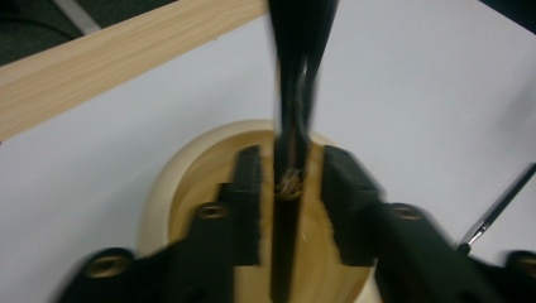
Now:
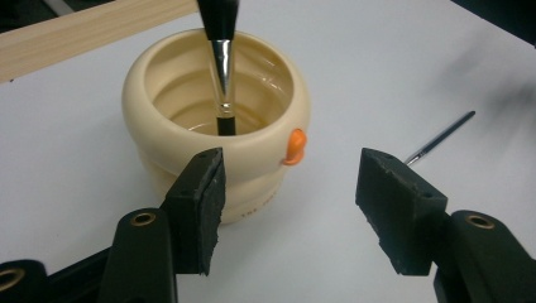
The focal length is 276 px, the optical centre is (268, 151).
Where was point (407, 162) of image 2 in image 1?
[469, 238]
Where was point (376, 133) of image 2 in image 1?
[429, 198]
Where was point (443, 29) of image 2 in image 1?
[496, 52]
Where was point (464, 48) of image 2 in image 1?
[522, 77]
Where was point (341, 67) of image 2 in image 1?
[385, 109]
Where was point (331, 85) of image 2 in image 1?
[375, 133]
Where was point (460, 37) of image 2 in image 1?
[517, 61]
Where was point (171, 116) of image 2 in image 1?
hidden
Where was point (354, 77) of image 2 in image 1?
[400, 122]
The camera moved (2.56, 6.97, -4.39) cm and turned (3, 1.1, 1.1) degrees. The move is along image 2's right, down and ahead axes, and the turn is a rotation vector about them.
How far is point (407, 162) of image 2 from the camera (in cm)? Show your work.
Match in image 1: (469, 238)
Lens distortion: small
Without the rotation = (469, 238) rotated by (-3, -1.1, -1.1) degrees = (466, 249)
Parallax in y = 249 - 162 = 87 px
Pixels from centre = 249 - 151 = 98 px
Depth = (focal length · move down - pixels from centre · move ahead) / parallax = (276 · 6.97 - 98 · (-4.39)) / 87 = (1923.72 - (-430.22)) / 87 = 2353.94 / 87 = 27.1 cm
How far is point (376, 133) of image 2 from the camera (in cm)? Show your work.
Match in image 1: (429, 198)
Lens distortion: small
Without the rotation = (429, 198) rotated by (-3, -1.1, -1.1) degrees = (425, 209)
Parallax in y = 209 - 133 = 76 px
Pixels from centre = 209 - 151 = 58 px
Depth = (focal length · move down - pixels from centre · move ahead) / parallax = (276 · 6.97 - 58 · (-4.39)) / 76 = (1923.72 - (-254.62)) / 76 = 2178.34 / 76 = 28.7 cm
